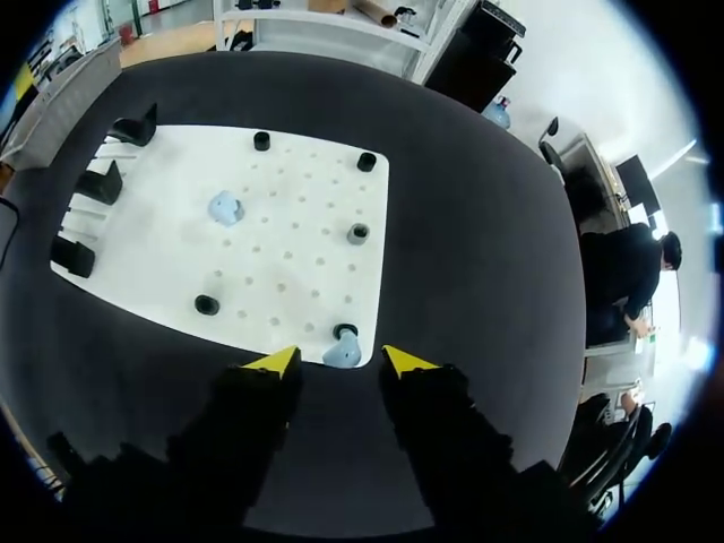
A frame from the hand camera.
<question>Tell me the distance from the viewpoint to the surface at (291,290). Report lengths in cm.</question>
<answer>13.8</answer>
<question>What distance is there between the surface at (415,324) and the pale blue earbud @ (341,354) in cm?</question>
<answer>7.3</answer>
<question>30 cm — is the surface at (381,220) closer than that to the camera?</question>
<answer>Yes</answer>
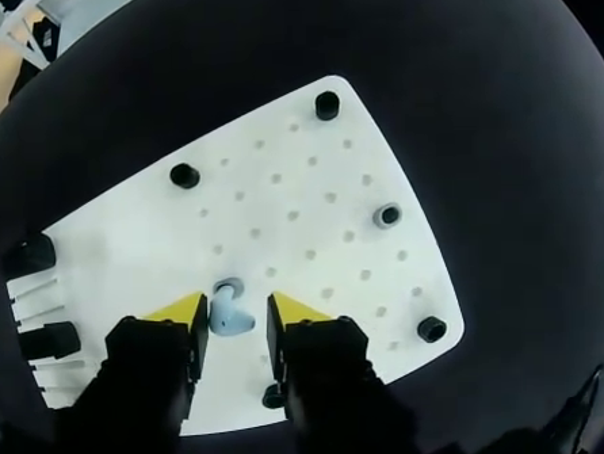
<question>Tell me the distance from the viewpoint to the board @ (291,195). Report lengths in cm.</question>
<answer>13.8</answer>
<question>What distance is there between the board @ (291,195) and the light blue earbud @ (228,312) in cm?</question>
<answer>6.5</answer>
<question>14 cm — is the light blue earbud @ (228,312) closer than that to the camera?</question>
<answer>Yes</answer>
